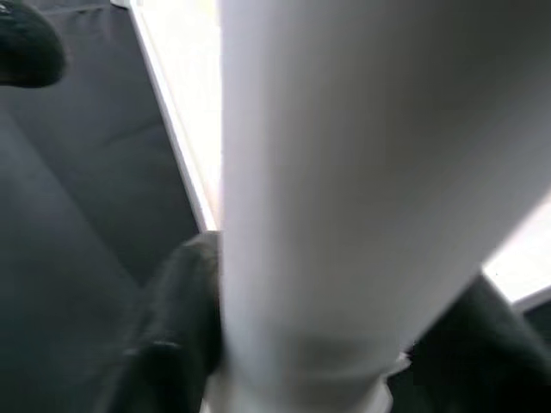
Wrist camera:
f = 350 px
**How far would I have to move to get from the point at 230,396 to the point at 195,305 in a straight line?
A. 0.5 inches
B. 0.2 inches
C. 0.9 inches**
C

**How far would I have to move to get from the point at 494,300 to the point at 215,305 in a straight line?
A. 2.1 inches
B. 1.0 inches
C. 4.4 inches
D. 9.2 inches**
A

**How far would I have to move to get from the point at 405,13 to the point at 238,371 in a straight line?
A. 2.5 inches
B. 1.7 inches
C. 1.1 inches
D. 0.7 inches**
A

**Estimate depth: the point at 195,305.
A. 1.6 inches
B. 2.4 inches**
B

**Check whether the distance from the camera to the point at 494,300 is below 4.2 inches.
A. Yes
B. No**
A

**How far does the point at 496,324 lie from the point of view of this shot?
A. 5.1 inches
B. 1.2 inches
C. 2.5 inches
D. 0.6 inches**
C

**For the point at 215,305 and the point at 405,13, which is farther from the camera?
A. the point at 215,305
B. the point at 405,13**
A

**Say the depth of the point at 230,396.
A. 2.8 inches
B. 1.6 inches**
A

